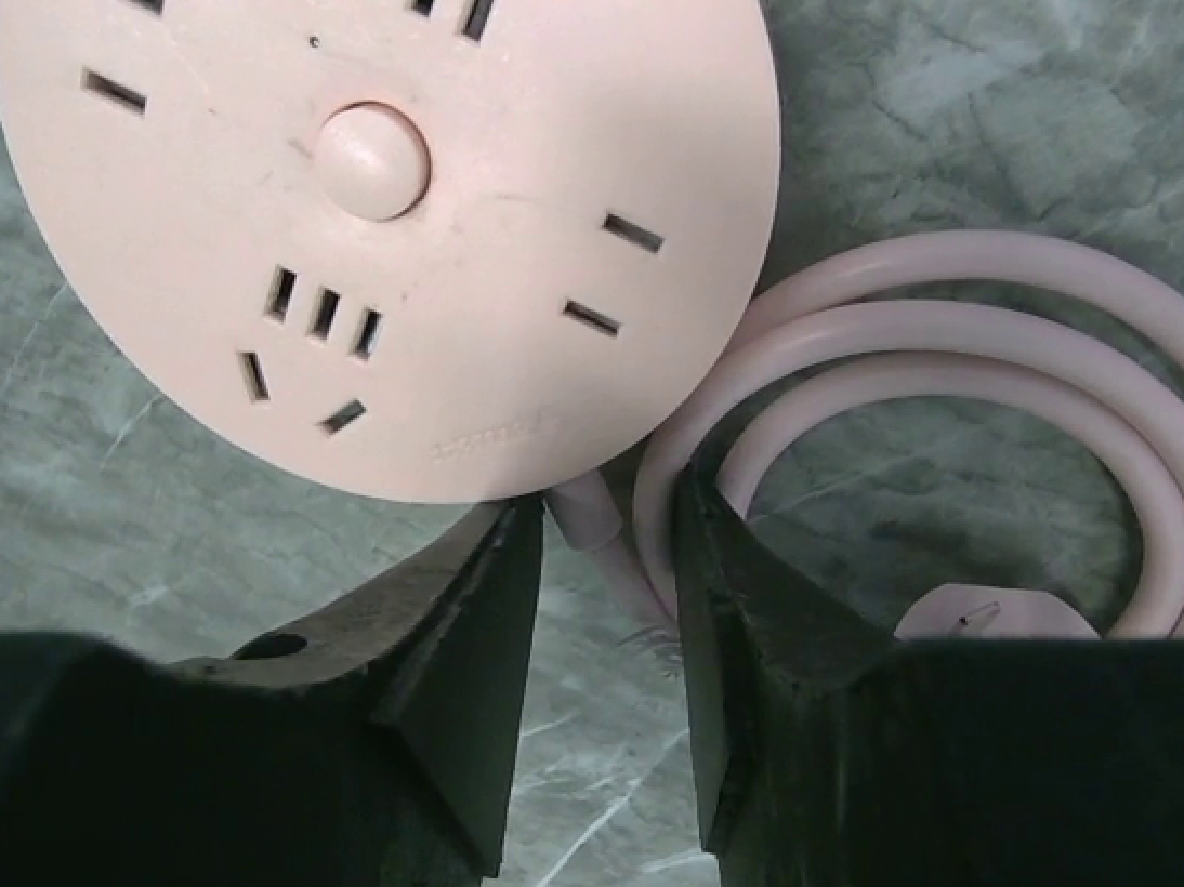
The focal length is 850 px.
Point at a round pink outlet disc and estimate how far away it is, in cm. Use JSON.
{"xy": [369, 152], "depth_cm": 10.5}
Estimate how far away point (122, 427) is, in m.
0.164
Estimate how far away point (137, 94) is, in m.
0.109
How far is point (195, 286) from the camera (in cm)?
11.8
